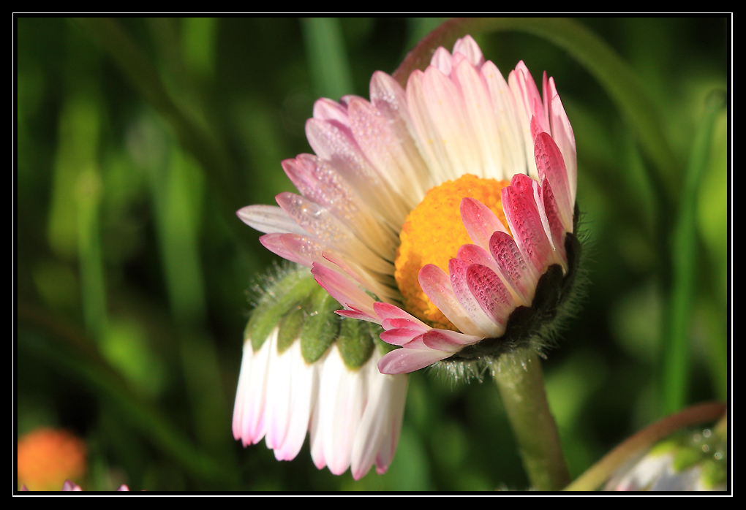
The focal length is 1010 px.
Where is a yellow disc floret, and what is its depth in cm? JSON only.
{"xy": [439, 239], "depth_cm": 5.3}
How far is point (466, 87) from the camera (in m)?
0.055
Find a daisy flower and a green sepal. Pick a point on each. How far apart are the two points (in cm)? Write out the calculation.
Daisy flower: pixel (435, 209), depth ~ 5.4 cm
Green sepal: pixel (308, 320), depth ~ 5.4 cm
Gap across the image ~ 0.9 cm
Depth gap = 5.4 - 5.4 = 0.0 cm
Straight-line distance = sqrt(gap across the image**2 + depth gap**2) = sqrt(0.9**2 + 0.0**2) = 0.9 cm
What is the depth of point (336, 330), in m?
0.054
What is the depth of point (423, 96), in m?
0.056
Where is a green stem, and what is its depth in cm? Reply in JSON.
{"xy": [531, 419], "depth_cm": 5.6}
